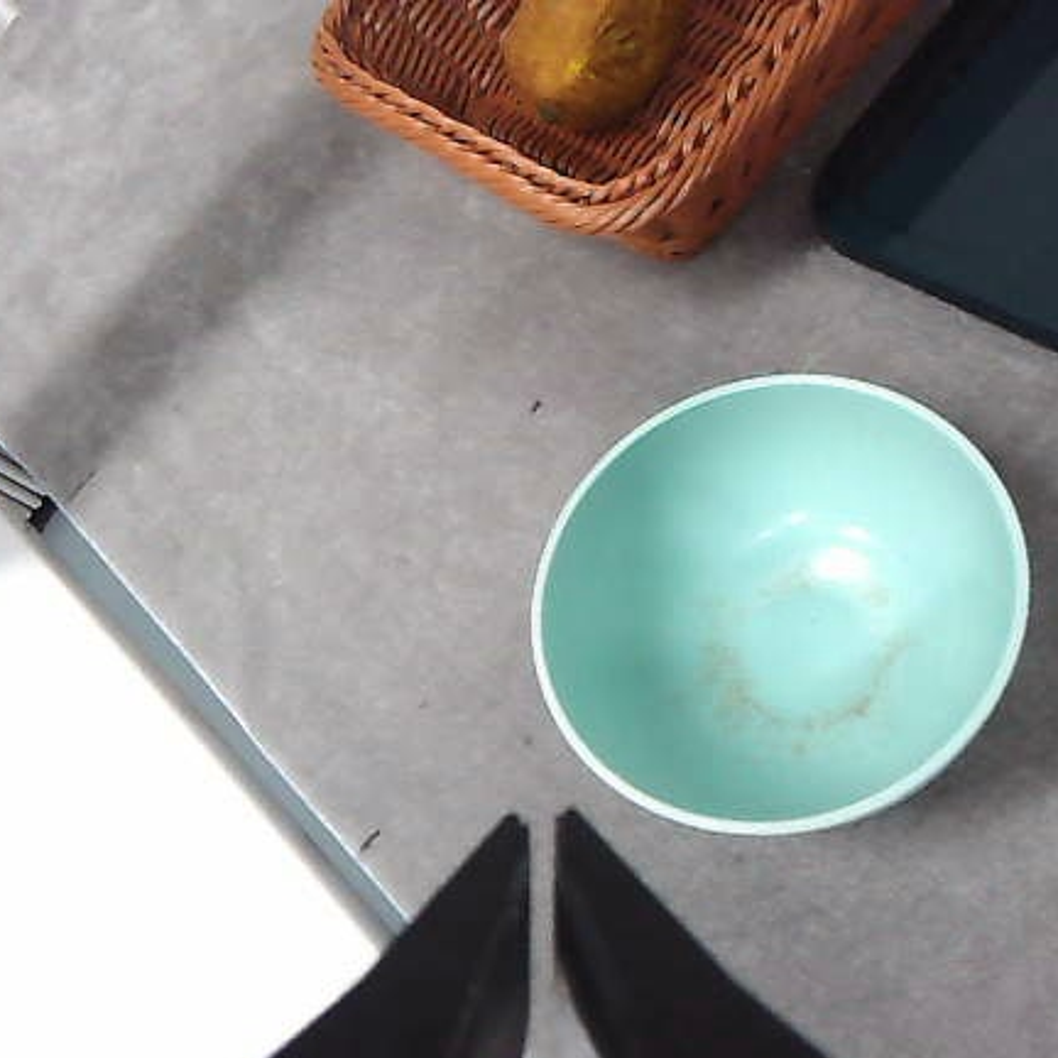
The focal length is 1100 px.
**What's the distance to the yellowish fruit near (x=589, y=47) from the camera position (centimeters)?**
Around 38.0 centimeters.

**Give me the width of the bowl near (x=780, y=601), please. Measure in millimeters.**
Probably around 122 millimeters.

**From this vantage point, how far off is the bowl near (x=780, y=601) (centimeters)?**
It's roughly 32.2 centimeters from the lens.

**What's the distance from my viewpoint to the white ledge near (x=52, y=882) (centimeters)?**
The depth is 38.9 centimeters.

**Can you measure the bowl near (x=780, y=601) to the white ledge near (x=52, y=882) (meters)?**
0.269 meters or so.

